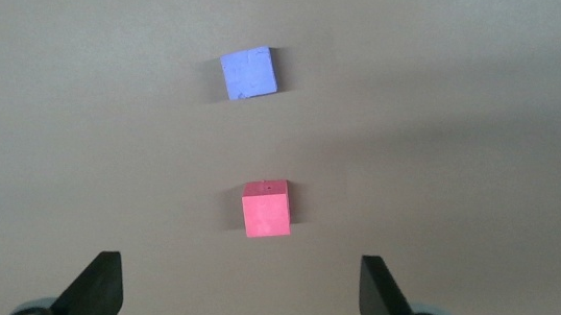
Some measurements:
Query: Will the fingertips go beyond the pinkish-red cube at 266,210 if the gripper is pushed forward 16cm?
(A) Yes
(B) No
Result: (B)
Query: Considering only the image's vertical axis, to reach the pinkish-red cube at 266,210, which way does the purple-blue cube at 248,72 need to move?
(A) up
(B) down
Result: (B)
